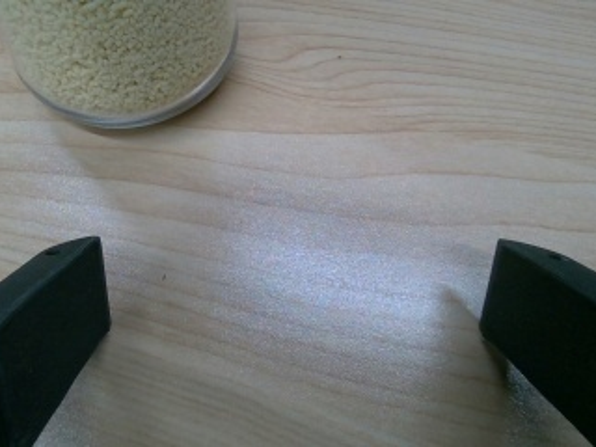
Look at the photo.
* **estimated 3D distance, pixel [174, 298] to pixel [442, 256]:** 59 millimetres.
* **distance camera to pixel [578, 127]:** 117 millimetres.
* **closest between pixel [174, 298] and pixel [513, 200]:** Pixel [174, 298].
